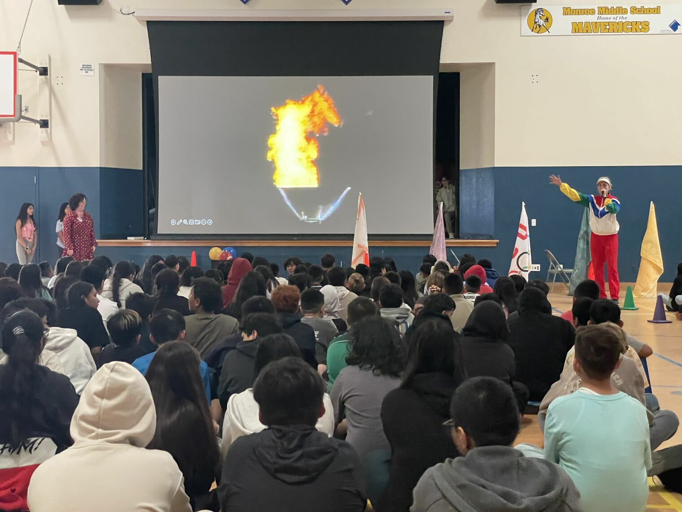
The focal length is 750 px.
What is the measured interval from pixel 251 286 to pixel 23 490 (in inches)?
96.8

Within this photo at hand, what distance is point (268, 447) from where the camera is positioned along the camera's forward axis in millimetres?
2004

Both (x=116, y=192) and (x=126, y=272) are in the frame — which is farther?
(x=116, y=192)

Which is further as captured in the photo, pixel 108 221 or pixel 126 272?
pixel 108 221

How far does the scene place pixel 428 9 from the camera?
37.5ft

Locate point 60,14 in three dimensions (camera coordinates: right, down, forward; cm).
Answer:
(-441, -380, 1173)

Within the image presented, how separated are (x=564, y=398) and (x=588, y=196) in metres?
7.50

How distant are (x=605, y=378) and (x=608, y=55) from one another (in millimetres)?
10140

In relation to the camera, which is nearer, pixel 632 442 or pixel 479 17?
pixel 632 442

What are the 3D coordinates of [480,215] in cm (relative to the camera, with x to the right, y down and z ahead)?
(232, -67, 1238)

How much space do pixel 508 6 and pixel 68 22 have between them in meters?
6.89

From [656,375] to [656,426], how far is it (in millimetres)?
2722

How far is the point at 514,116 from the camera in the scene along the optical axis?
1166 centimetres

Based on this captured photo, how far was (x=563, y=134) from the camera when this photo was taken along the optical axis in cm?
1162

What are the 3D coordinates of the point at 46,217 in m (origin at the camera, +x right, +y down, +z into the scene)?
(-4.73, -0.62, 11.99)

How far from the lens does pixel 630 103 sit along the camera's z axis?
37.7 ft

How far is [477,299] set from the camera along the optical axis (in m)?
5.06

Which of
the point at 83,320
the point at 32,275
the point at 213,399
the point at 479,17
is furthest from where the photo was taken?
the point at 479,17

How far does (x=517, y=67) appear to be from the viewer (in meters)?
11.6

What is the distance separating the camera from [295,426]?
2053 mm

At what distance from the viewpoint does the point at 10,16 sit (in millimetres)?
11734

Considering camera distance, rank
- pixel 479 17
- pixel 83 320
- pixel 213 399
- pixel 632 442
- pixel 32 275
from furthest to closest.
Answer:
pixel 479 17
pixel 32 275
pixel 83 320
pixel 213 399
pixel 632 442

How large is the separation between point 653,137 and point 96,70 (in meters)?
8.75
